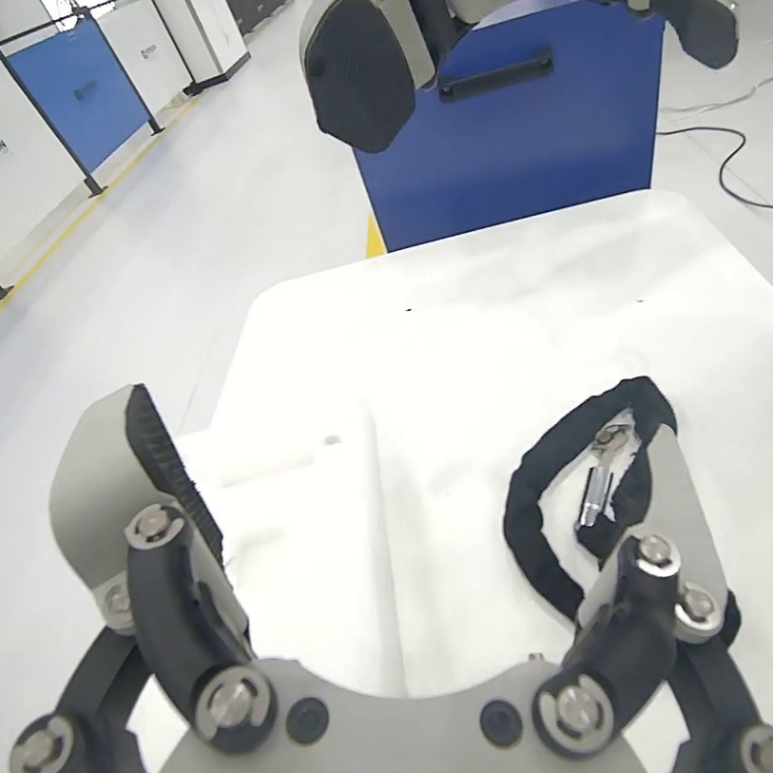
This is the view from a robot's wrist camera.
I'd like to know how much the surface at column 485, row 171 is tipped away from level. About 88 degrees.
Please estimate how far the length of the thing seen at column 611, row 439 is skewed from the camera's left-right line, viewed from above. About 57 degrees.
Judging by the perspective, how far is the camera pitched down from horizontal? About 43 degrees.
